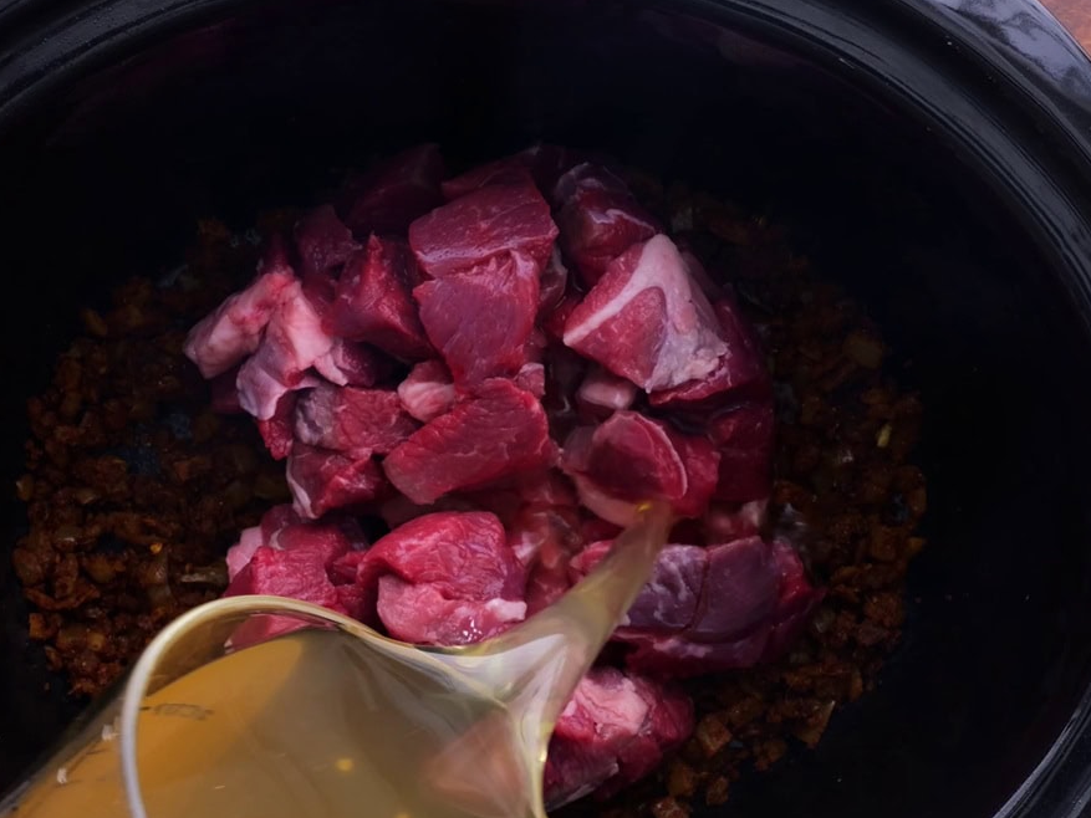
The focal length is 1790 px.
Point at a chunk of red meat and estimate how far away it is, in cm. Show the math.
Pixel: (717, 608)
Opposite edges: (615, 635), (806, 582)
Size in pixels = sqrt((806 - 615)^2 + (635 - 582)^2) = 198 px
Physical size: about 4.5 cm
Distance = focal length * physical size / size in pixels = 1790 * 4.5 / 198 = 40.7 cm
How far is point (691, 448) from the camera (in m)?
0.407
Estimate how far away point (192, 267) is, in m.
0.426
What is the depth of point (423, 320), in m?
0.399
